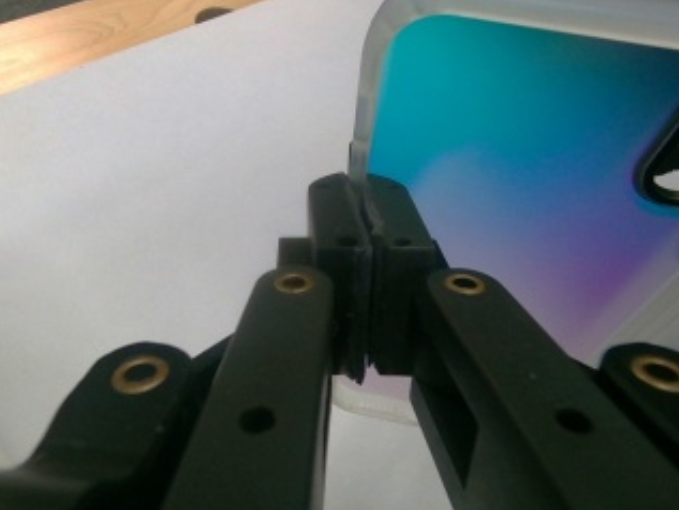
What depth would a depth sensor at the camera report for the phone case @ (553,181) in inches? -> 4.6 in
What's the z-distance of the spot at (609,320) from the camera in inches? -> 6.2 in
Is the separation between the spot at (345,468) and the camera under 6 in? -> No
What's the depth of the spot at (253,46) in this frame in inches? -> 15.5 in
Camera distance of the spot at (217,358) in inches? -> 2.9 in
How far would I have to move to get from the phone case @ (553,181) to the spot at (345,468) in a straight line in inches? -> 7.2 in
